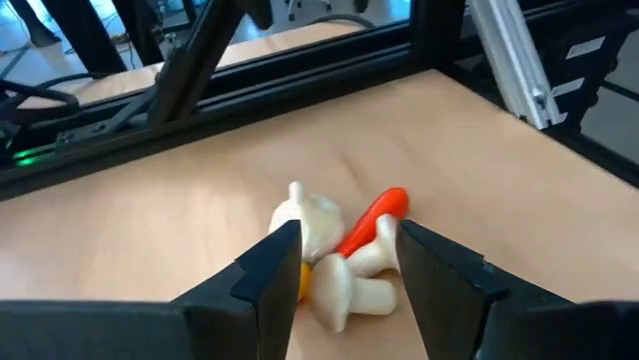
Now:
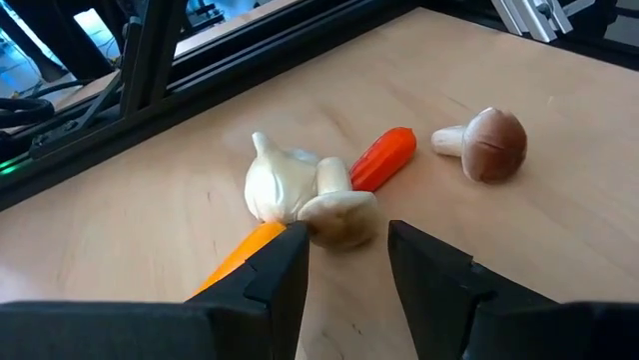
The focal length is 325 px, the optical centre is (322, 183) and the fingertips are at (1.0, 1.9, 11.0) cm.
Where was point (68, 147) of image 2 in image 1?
[93, 147]
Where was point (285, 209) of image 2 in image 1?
[307, 251]
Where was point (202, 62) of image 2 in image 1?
[229, 85]
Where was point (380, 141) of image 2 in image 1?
[381, 199]
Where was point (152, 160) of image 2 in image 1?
[172, 172]
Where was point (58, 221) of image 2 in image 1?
[76, 219]
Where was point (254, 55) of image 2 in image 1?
[278, 90]
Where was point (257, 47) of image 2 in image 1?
[281, 82]
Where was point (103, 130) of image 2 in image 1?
[129, 136]
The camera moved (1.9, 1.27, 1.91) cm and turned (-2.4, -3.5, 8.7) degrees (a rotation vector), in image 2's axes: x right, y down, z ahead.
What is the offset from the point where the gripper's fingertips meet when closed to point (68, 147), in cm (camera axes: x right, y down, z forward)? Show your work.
In image 1: (93, 147)
Lens distortion: small
Corrected for the turn = (93, 147) rotated by (2.4, 3.5, -8.7) degrees = (117, 167)
Parallax in x = 117 − 68 = 49 px
Pixels from centre = 117 − 322 = -205 px
Depth = (focal length × move right − pixels from centre × move ahead) / parallax = (325 × 1.9 − (-205) × 1.91) / 49 = (617.5 − (-391.55)) / 49 = 1009.05 / 49 = 20.6 cm
Right of the camera ≈ -16.3 cm
Down from the camera ≈ -2.3 cm
Offset = (right, down, depth) − fingertips = (-16.3, -2.3, 20.6) − (1.0, 1.9, 11.0) = (-17.3, -4.2, 9.6) cm
Would closing now pinch that exact spot? no
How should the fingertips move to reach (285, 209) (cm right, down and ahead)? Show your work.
In image 1: (307, 251)
Lens distortion: small
Corrected for the turn = (307, 251) rotated by (2.4, 3.5, -8.7) degrees = (336, 237)
Parallax in x = 336 − 285 = 51 px
Pixels from centre = 336 − 322 = 14 px
Depth = (focal length × move right − pixels from centre × move ahead) / parallax = (325 × 1.9 − 14 × 1.91) / 51 = (617.5 − 26.74) / 51 = 590.76 / 51 = 11.6 cm
Right of the camera = (x − centre x) × depth / focal length = (285 − 322) × 11.6 / 325 = -1.3 cm
Down from the camera = (y − centre y) × depth / focal length = (209 − 183) × 11.6 / 325 = 0.9 cm
Offset = (right, down, depth) − fingertips = (-1.3, 0.9, 11.6) − (1.0, 1.9, 11.0) = (-2.3, -1.0, 0.6) cm
Would closing now pinch that exact spot? maybe
